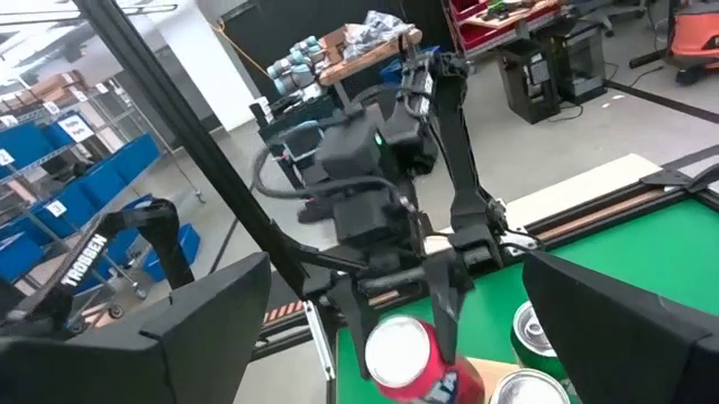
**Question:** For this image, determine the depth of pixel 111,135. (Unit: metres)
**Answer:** Looks like 3.661 m.

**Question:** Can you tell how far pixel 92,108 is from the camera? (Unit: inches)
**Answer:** Depth: 137.0 in.

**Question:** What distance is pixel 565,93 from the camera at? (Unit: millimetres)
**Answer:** 2713 mm from the camera.

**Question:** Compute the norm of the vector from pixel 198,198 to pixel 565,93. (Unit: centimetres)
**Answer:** roughly 405.9 cm

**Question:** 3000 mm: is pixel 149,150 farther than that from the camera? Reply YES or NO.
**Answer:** YES

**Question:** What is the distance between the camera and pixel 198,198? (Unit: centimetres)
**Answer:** Estimated at 448.4 cm.

